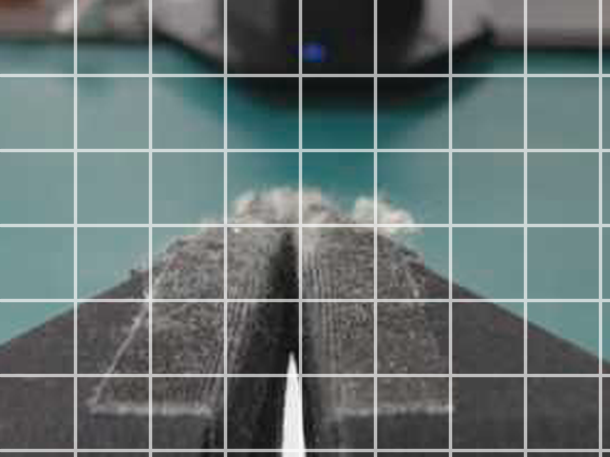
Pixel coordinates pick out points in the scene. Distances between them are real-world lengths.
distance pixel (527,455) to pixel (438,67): 753 mm
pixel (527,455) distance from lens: 83 mm
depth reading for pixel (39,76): 824 mm
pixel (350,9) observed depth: 804 mm
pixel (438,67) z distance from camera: 825 mm
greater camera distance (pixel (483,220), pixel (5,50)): pixel (5,50)
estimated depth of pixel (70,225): 690 mm
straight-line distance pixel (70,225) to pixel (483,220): 204 mm
